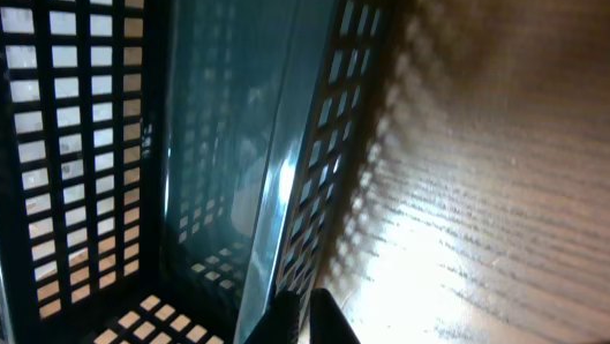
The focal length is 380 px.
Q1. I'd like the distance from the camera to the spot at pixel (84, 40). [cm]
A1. 15.7

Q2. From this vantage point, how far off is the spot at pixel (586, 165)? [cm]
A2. 12.3

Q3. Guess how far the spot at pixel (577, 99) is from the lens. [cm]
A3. 11.9

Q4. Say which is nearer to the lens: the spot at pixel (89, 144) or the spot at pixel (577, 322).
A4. spot at pixel (577, 322)

